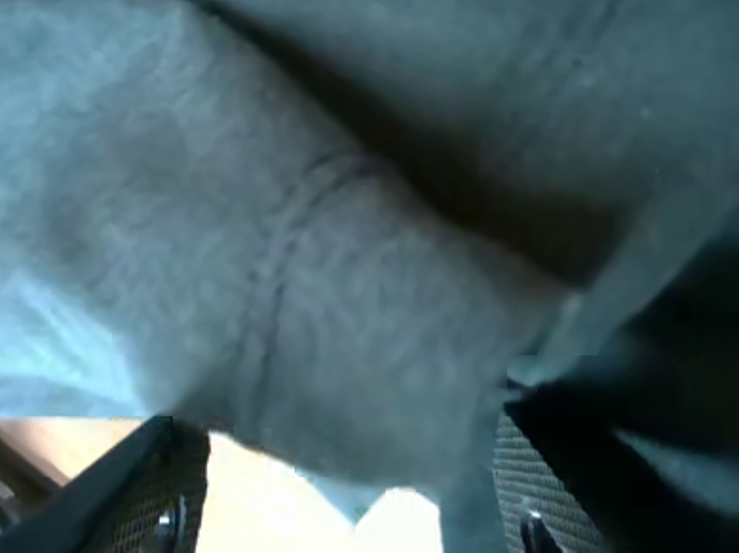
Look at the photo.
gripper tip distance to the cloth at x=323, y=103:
2.4 in.
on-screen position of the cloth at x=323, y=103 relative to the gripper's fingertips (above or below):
Above.
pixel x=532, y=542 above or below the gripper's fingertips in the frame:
Below.
